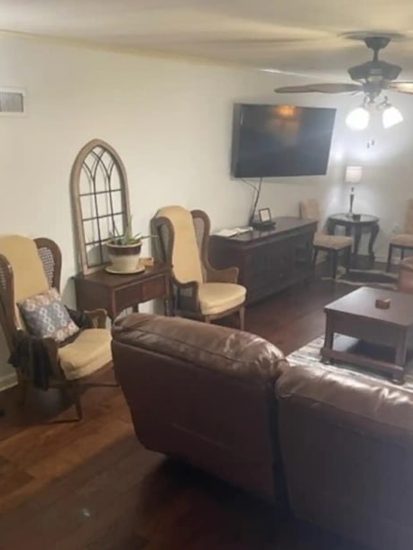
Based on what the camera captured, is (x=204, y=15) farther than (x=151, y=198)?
No

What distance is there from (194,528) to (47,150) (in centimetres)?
266

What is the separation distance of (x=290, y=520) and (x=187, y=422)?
2.17 ft

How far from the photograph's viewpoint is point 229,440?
2.44 metres

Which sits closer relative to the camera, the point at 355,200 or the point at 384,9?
the point at 384,9

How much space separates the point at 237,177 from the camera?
5713 mm

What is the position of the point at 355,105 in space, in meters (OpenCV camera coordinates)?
(1.92, -2.17, 7.38)

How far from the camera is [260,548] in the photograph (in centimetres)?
239

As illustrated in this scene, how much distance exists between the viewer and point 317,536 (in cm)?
245

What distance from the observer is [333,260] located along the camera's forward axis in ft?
21.8

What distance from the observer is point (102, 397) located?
3.77 meters

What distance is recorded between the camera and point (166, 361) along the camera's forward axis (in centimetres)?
245

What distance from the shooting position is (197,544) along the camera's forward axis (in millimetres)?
2416

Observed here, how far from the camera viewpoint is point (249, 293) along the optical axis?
5424 millimetres

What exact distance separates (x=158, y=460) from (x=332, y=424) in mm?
1319

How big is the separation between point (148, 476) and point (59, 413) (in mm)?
930

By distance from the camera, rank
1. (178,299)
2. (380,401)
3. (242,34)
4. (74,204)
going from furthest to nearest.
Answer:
(178,299) > (74,204) > (242,34) > (380,401)

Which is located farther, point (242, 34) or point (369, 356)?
point (369, 356)

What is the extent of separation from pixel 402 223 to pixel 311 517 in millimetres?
5431

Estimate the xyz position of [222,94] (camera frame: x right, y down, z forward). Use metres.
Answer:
(0.15, -1.69, 5.46)

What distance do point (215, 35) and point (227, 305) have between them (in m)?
2.13

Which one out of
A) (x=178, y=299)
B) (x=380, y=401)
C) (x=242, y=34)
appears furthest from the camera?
(x=178, y=299)

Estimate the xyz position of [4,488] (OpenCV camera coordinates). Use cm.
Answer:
(-100, 106, 281)
